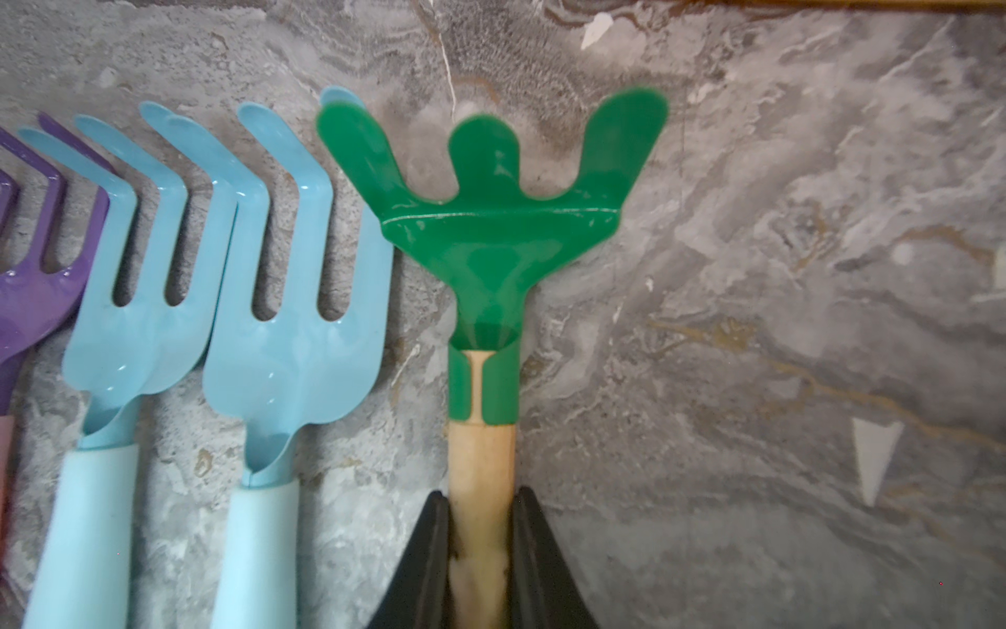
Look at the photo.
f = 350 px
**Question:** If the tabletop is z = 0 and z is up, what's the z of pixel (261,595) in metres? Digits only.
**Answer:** 0.016

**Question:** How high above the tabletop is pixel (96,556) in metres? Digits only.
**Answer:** 0.015

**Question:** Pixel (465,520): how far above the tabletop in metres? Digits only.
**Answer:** 0.021

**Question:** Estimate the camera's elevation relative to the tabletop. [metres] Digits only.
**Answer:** 0.107

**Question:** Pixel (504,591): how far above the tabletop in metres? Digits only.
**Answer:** 0.018

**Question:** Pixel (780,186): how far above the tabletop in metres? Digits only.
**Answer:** 0.000

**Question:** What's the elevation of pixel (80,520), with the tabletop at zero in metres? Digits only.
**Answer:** 0.018

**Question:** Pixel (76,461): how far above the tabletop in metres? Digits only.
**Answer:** 0.019

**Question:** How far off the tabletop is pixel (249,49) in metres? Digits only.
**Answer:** 0.000

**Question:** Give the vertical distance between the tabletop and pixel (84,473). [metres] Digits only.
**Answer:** 0.018

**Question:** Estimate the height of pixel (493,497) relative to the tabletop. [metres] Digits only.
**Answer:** 0.020

